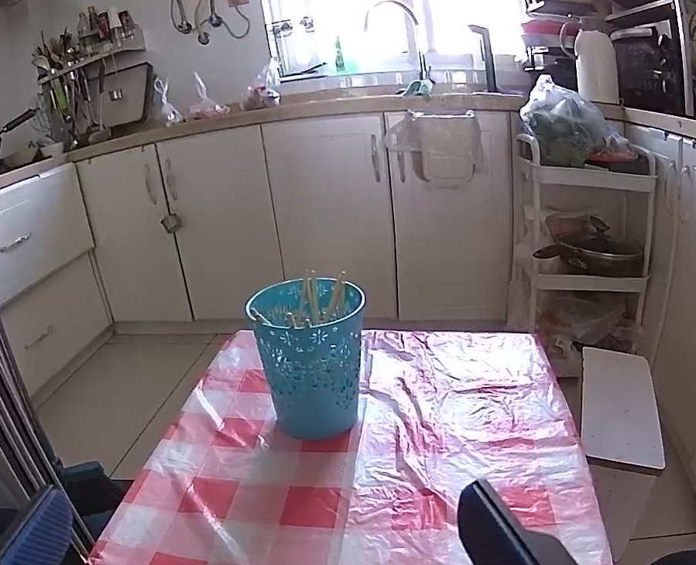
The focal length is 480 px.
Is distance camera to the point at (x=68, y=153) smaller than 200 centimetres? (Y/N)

Y.

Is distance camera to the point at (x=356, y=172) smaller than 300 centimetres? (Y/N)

Y.

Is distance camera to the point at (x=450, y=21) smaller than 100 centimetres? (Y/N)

N.

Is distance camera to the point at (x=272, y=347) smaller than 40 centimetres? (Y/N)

N.

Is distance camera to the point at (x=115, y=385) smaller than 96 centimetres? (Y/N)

N.

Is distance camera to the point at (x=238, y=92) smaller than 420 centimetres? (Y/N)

Y.

